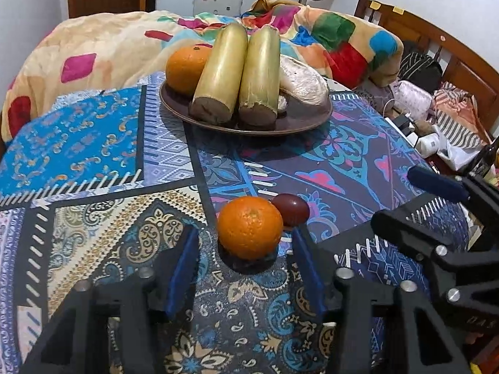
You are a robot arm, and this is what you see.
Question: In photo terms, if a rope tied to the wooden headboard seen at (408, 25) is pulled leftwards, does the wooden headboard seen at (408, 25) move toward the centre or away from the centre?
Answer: Toward the centre

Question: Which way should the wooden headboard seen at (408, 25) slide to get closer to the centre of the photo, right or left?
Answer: Left

